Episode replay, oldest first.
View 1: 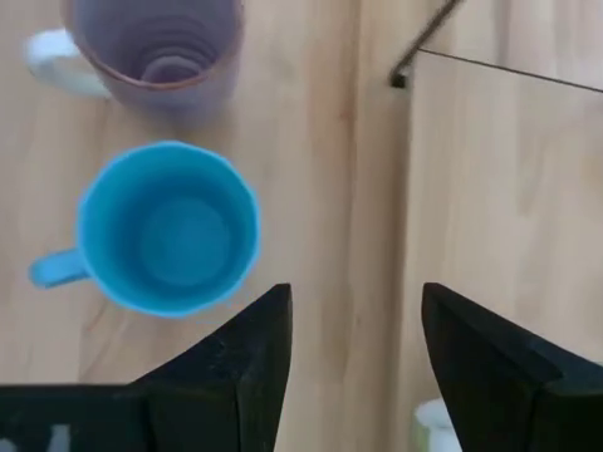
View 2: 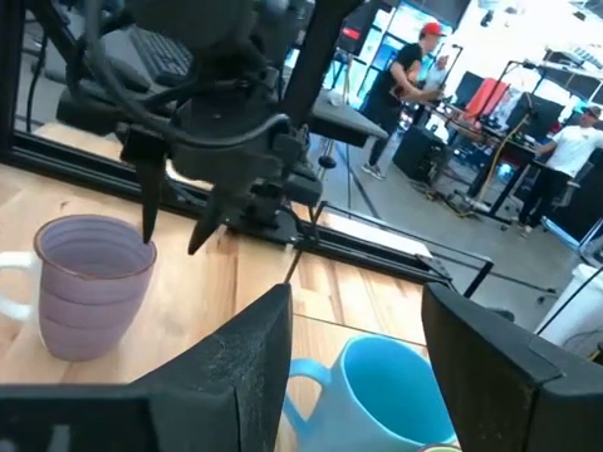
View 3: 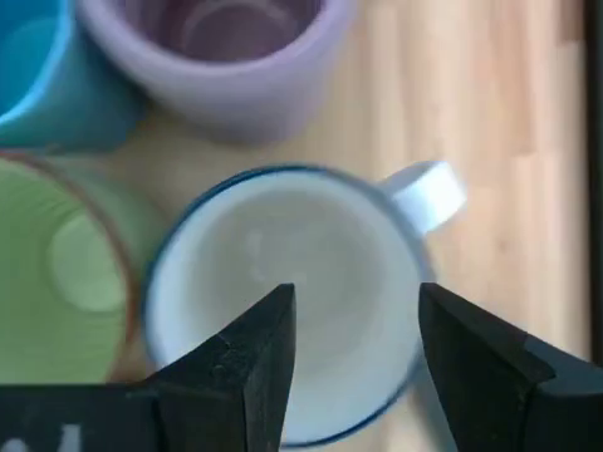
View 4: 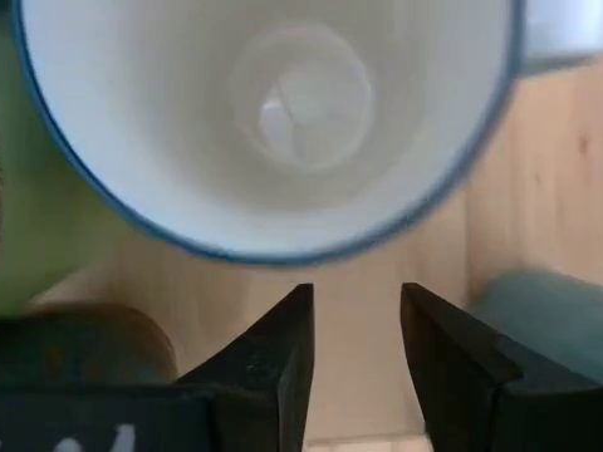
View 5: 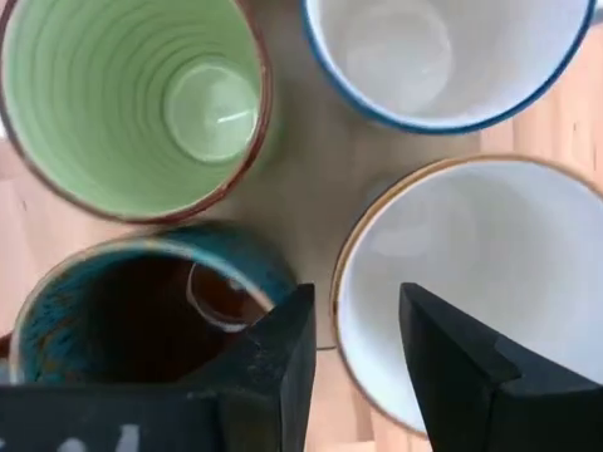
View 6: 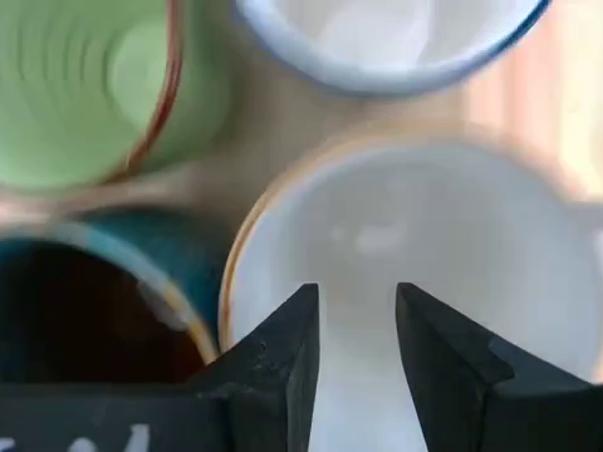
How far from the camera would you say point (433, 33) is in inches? about 7.9 inches
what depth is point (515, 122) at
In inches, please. about 9.4 inches
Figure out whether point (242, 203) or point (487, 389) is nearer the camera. point (487, 389)
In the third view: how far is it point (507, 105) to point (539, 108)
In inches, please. about 1.0 inches
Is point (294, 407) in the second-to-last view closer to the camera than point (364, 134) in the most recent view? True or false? true
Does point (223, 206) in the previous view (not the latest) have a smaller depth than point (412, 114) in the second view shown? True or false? true
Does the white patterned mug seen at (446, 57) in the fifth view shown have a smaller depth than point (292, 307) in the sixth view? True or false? false
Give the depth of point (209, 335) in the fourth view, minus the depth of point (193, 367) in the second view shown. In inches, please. 5.7 inches
